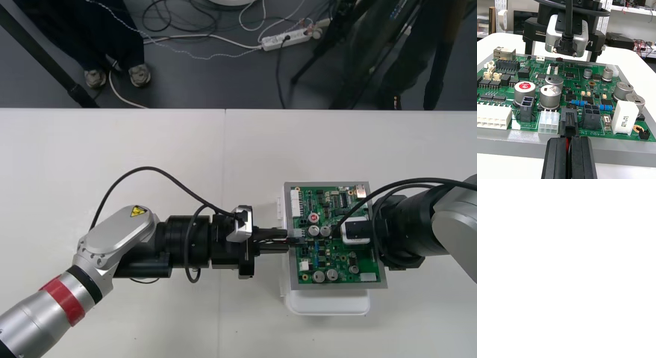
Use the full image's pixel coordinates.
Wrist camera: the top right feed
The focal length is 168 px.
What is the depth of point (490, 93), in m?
0.15
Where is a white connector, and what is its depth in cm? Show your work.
Location: (549, 123)
Edges: (547, 134), (549, 110)
Size in the image = sqrt((549 - 547)^2 + (134 - 110)^2) = 24 px
Actual size: about 1.6 cm
Depth = focal length * actual size / size in the image = 168 * 1.6 / 24 = 11.2 cm
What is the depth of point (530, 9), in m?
1.68
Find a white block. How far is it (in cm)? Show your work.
Location: (625, 117)
Edges: (620, 133), (629, 101)
Size in the image = sqrt((629 - 620)^2 + (133 - 101)^2) = 33 px
Actual size: about 2.4 cm
Depth = focal length * actual size / size in the image = 168 * 2.4 / 33 = 12.2 cm
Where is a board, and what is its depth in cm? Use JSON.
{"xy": [575, 94], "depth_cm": 16.4}
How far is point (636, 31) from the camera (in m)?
2.71
